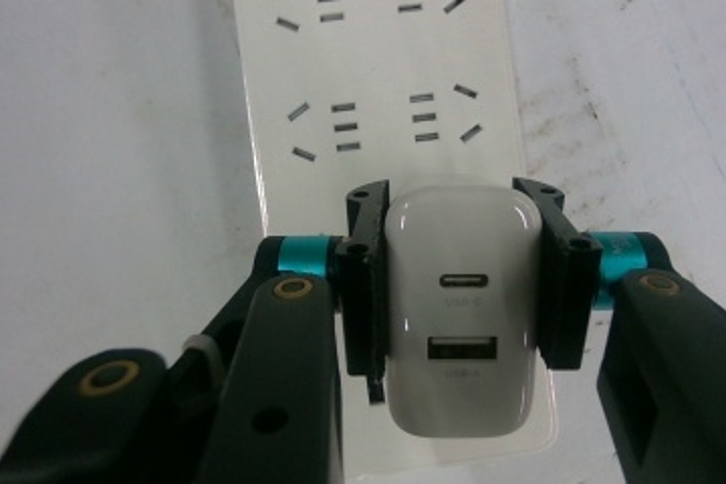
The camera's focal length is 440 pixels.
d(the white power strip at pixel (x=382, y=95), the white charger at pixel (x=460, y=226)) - 7 cm
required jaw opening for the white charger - 3 cm
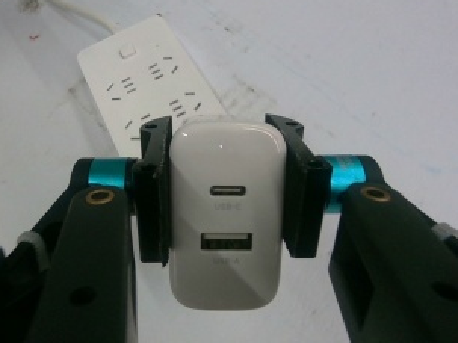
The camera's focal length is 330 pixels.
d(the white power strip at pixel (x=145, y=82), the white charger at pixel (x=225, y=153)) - 19 cm
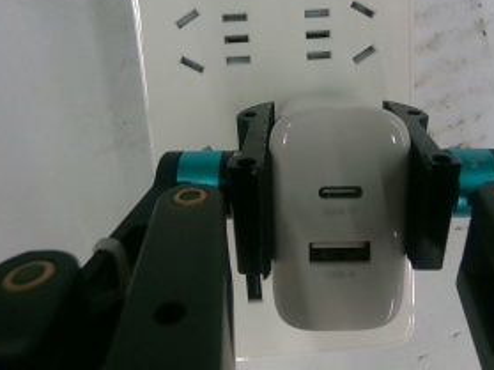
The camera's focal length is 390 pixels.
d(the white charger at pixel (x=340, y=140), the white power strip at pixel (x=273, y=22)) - 5 cm
